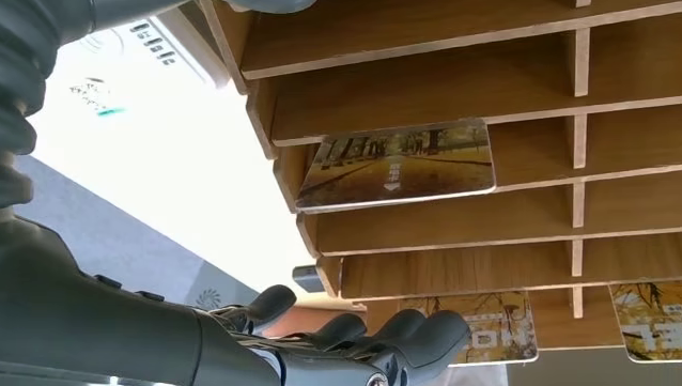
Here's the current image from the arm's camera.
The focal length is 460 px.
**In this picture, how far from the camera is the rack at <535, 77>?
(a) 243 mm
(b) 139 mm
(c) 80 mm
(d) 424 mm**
(b)

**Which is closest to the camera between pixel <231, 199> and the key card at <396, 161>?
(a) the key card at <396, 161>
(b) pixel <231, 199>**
(a)

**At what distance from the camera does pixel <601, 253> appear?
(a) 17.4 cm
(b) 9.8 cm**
(a)

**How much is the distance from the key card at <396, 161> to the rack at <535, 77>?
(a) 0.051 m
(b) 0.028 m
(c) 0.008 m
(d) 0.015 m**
(a)

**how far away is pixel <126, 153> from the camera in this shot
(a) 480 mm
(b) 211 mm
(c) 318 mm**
(c)

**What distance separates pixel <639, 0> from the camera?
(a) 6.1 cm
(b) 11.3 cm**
(b)

